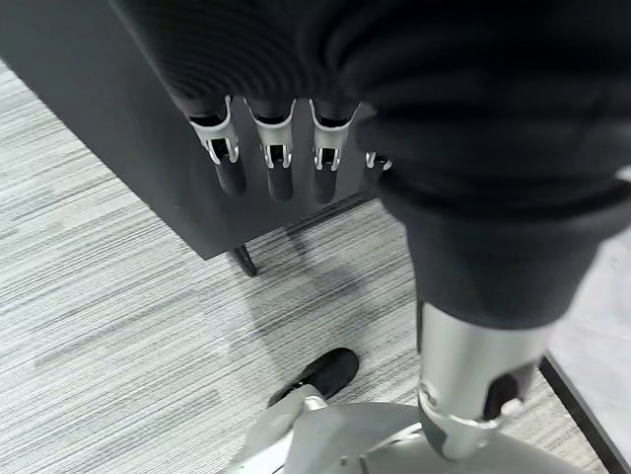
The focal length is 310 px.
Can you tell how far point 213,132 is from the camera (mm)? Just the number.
130
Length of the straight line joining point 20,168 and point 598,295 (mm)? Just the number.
1183
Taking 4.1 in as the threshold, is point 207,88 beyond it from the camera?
No
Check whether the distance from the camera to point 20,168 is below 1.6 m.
Yes
